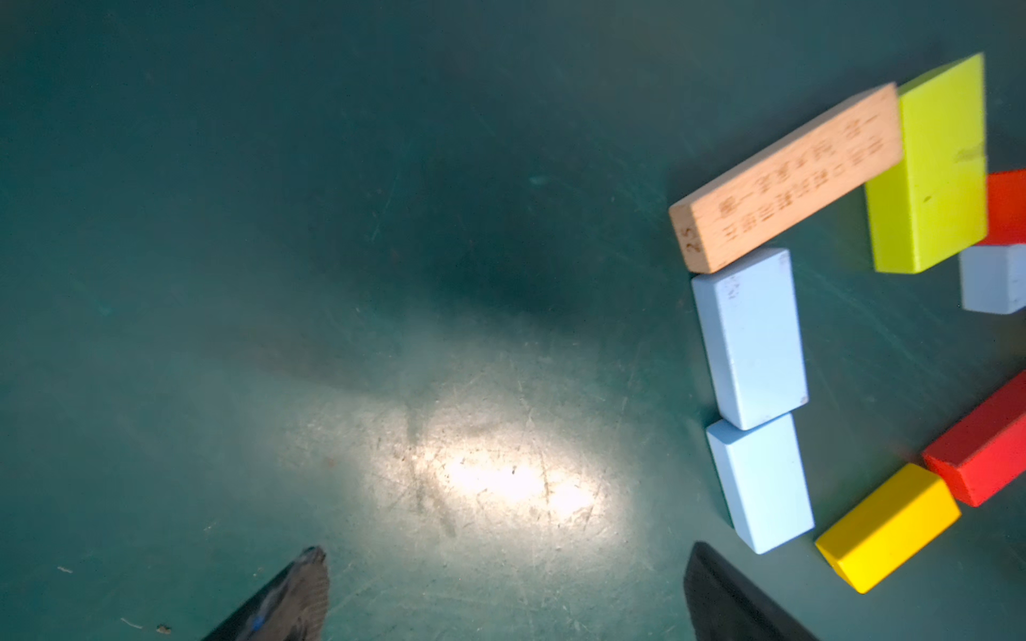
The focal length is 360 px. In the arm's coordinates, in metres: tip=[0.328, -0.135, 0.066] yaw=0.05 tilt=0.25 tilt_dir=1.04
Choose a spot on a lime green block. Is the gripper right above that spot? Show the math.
Lime green block: pixel (927, 196)
Where the gripper would land: (492, 432)
Gap right in the image ≈ 0.153 m
Gap up in the image ≈ 0.082 m
Image right, in the arm's axes = (cos(yaw), sin(yaw)) = (cos(0.05), sin(0.05)) = (0.999, 0.050)
Image up, in the arm's axes = (-sin(yaw), cos(yaw)) = (-0.050, 0.999)
Move = gap right × image right + gap up × image up = 0.153 × (0.999, 0.050) + 0.082 × (-0.050, 0.999) = (0.149, 0.090) m
New position = tip + move = (0.328, -0.135) + (0.149, 0.090) = (0.477, -0.045) m
Length of the move = √(0.149² + 0.090²) = 0.174 m
Lined up (within 0.02 m)? 0.174 ≥ 0.02, so no
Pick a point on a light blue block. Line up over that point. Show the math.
Light blue block: pixel (743, 297)
Where the gripper would land: (492, 432)
Gap right in the image ≈ 0.089 m
Gap up in the image ≈ 0.051 m
Image right, in the arm's axes = (cos(yaw), sin(yaw)) = (cos(0.05), sin(0.05)) = (0.999, 0.050)
Image up, in the arm's axes = (-sin(yaw), cos(yaw)) = (-0.050, 0.999)
Move = gap right × image right + gap up × image up = 0.089 × (0.999, 0.050) + 0.051 × (-0.050, 0.999) = (0.086, 0.055) m
New position = tip + move = (0.328, -0.135) + (0.086, 0.055) = (0.414, -0.080) m
Length of the move = √(0.086² + 0.055²) = 0.102 m
Lined up before moving (within 0.02 m)? 0.102 ≥ 0.02, so no
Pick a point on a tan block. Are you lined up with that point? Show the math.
Tan block: pixel (846, 148)
Where the gripper would land: (492, 432)
Gap right in the image ≈ 0.117 m
Gap up in the image ≈ 0.096 m
Image right, in the arm's axes = (cos(yaw), sin(yaw)) = (cos(0.05), sin(0.05)) = (0.999, 0.050)
Image up, in the arm's axes = (-sin(yaw), cos(yaw)) = (-0.050, 0.999)
Move = gap right × image right + gap up × image up = 0.117 × (0.999, 0.050) + 0.096 × (-0.050, 0.999) = (0.112, 0.102) m
New position = tip + move = (0.328, -0.135) + (0.112, 0.102) = (0.440, -0.033) m
Length of the move = √(0.112² + 0.102²) = 0.151 m
Lined up (within 0.02 m)? 0.151 ≥ 0.02, so no
